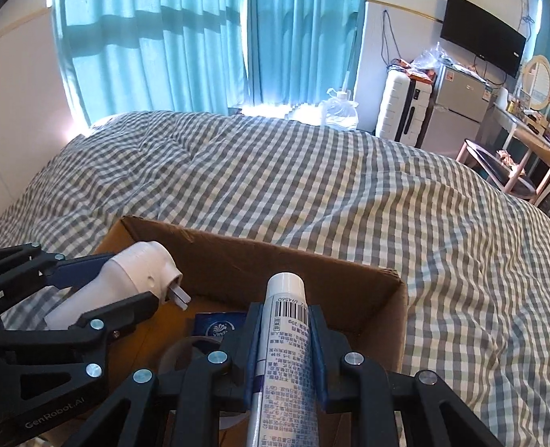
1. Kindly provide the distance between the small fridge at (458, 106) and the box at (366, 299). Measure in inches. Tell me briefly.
Approximately 69.1 inches.
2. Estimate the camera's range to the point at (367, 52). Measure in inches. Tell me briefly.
About 58.0 inches.
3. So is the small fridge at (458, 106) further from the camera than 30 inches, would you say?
yep
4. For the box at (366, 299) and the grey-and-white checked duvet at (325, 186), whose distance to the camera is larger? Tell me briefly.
Looks like the grey-and-white checked duvet.
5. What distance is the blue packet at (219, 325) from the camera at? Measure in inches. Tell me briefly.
Approximately 7.7 inches.
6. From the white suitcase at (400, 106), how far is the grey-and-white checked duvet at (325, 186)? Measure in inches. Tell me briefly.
Around 56.5 inches.
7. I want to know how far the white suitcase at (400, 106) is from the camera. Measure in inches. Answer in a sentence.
The white suitcase at (400, 106) sits about 52.6 inches away.
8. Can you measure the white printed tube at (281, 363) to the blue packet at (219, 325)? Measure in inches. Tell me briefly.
roughly 5.3 inches
